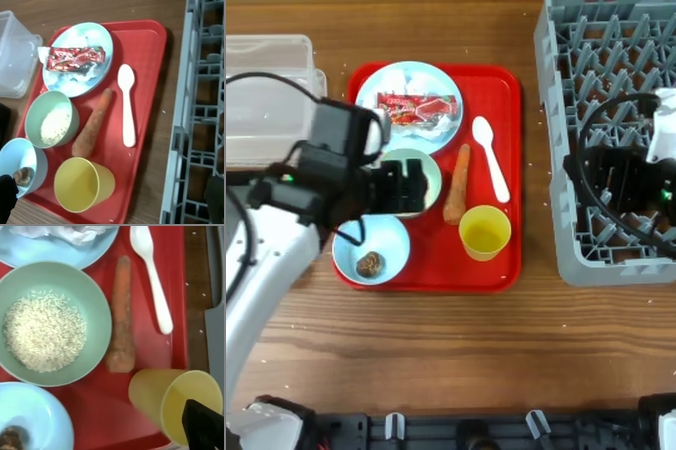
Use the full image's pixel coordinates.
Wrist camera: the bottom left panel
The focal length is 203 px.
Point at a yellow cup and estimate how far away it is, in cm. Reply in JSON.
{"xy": [178, 400], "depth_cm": 22.1}
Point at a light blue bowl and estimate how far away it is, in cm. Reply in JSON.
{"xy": [35, 412], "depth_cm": 22.5}
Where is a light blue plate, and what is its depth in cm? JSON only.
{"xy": [41, 254], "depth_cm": 23.0}
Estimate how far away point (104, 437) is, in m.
0.260
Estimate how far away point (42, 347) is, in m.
0.214
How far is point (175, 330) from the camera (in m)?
0.287
